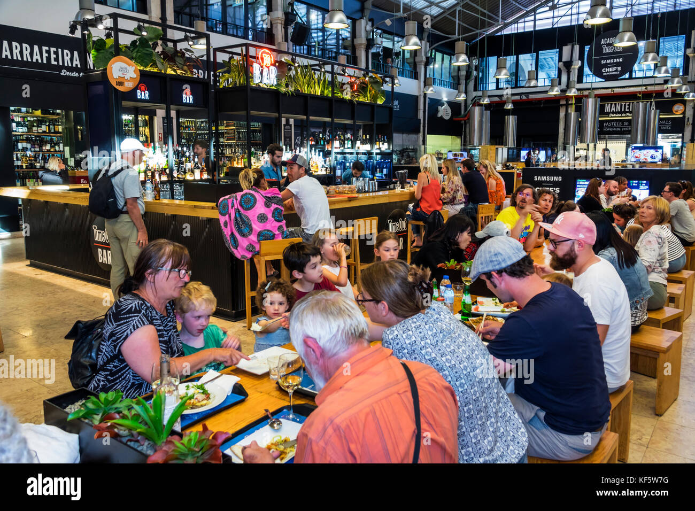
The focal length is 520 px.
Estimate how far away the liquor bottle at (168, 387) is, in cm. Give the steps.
Endpoints: (162, 354), (164, 424)
Physical size: about 25.4 cm
Size in the image = sqrt((164 - 162)^2 + (424 - 354)^2) = 70 px
Depth = focal length * physical size / size in the image = 520 * 25.4 / 70 = 188.7 cm
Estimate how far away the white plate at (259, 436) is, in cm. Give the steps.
Endpoints: (223, 451), (295, 451)
Physical size: about 25.4 cm
Size in the image = 295 - 223 = 72 px
Depth = focal length * physical size / size in the image = 520 * 25.4 / 72 = 183.4 cm
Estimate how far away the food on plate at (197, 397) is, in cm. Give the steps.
Endpoints: (184, 395), (210, 395)
Physical size: about 10.7 cm
Size in the image = 210 - 184 = 26 px
Depth = focal length * physical size / size in the image = 520 * 10.7 / 26 = 214.0 cm
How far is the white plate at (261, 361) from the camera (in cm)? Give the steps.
Endpoints: (244, 370), (290, 349)
Physical size: about 24.5 cm
Size in the image = sqrt((290 - 244)^2 + (370 - 349)^2) = 51 px
Depth = focal length * physical size / size in the image = 520 * 24.5 / 51 = 249.8 cm
